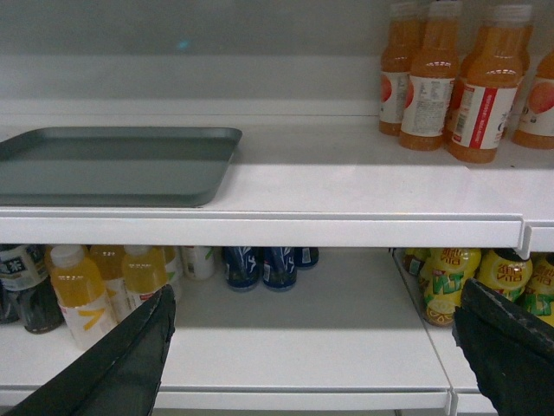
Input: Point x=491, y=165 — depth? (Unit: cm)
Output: 49.5 cm.
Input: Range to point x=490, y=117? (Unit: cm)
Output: 46.9 cm.
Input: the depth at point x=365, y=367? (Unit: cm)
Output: 54.2 cm.
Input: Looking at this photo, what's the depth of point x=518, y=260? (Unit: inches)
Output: 19.9 in.
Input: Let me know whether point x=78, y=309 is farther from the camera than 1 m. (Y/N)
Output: N.
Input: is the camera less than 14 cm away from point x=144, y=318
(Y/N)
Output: Y.
